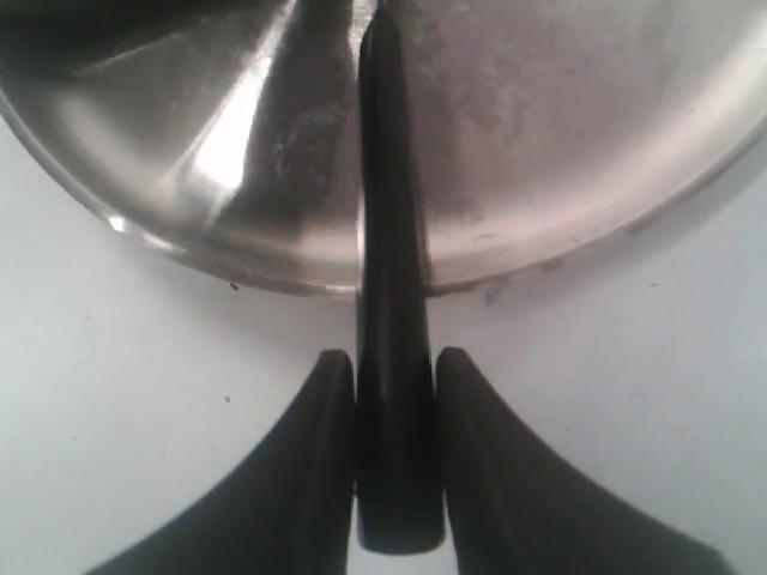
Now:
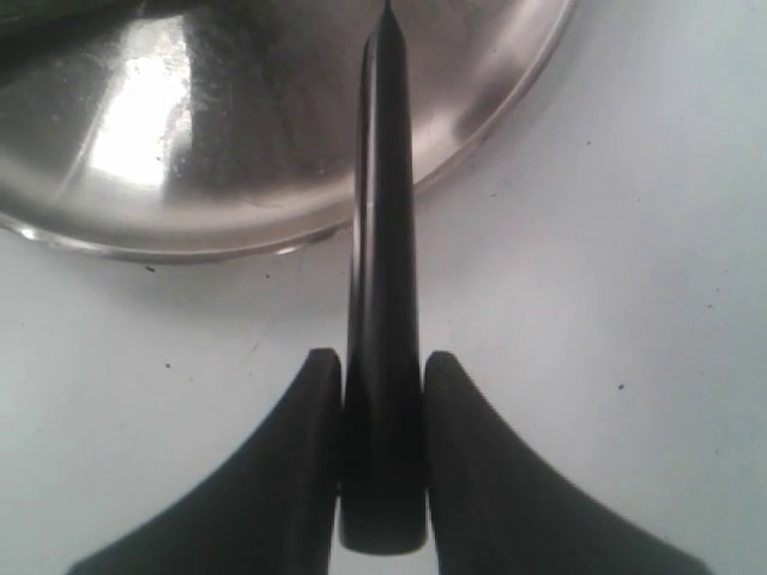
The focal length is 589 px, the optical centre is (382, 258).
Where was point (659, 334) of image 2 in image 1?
out of view
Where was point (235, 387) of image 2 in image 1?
hidden
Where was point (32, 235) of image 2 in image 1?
[121, 227]
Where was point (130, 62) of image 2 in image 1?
[265, 61]
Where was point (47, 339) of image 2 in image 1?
[110, 341]
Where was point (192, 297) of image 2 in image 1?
[273, 329]
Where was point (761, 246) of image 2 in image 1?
out of view
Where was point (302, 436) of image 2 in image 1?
on the gripper
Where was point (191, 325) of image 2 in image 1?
[264, 360]
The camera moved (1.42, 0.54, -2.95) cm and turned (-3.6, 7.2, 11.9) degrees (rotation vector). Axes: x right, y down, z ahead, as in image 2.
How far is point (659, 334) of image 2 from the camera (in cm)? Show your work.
Same point in image 1: out of view, so can't triangulate
Depth ≈ 19.2 cm
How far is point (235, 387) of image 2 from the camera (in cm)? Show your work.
Same point in image 1: hidden, so can't triangulate
Depth ≈ 19.3 cm
